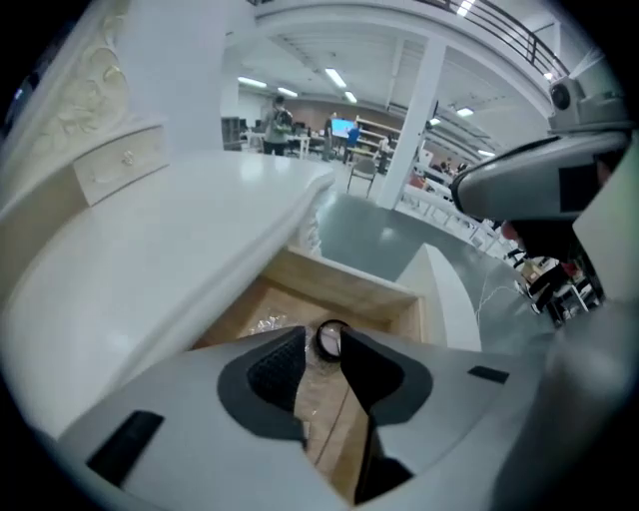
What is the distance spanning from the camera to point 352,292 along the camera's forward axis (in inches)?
6.97

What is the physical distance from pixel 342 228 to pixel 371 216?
0.61 meters

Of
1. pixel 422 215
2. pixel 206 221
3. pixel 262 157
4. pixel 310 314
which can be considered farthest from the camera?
pixel 422 215

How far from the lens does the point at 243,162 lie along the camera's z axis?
0.672 ft

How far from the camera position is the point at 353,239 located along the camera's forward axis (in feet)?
5.25

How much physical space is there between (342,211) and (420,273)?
194.7 cm

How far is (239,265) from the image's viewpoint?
0.244ft

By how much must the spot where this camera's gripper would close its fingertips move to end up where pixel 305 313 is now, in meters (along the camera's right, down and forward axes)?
(-0.032, 0.031, 0.088)

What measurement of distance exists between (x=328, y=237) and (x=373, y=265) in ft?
1.80

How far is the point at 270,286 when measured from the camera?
218 millimetres

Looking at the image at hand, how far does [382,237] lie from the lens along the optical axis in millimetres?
1706

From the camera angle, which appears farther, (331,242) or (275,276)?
(331,242)

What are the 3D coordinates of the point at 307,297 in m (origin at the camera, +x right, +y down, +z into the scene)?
(-0.022, 0.066, 0.212)

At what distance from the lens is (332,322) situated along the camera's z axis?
188 mm

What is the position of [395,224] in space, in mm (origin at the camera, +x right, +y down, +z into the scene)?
(1041, -409, 1978)

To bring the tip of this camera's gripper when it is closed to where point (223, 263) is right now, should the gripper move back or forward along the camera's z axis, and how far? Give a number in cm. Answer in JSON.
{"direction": "back", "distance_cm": 4.2}

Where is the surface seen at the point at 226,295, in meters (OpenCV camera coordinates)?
(-0.049, 0.022, 0.067)

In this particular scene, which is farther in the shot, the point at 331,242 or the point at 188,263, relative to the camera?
the point at 331,242

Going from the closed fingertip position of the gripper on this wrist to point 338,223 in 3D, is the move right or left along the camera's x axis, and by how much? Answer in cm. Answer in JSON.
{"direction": "right", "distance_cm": 19.5}

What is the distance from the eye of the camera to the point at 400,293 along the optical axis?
155 millimetres

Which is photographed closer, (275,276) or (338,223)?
(275,276)

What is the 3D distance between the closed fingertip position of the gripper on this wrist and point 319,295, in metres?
0.09

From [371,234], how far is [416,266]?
160.8cm

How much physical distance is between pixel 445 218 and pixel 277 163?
11.168 feet

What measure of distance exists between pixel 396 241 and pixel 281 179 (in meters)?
1.79

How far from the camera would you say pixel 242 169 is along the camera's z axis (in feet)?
0.58

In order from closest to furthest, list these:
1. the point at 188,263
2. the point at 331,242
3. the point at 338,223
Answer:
the point at 188,263
the point at 331,242
the point at 338,223
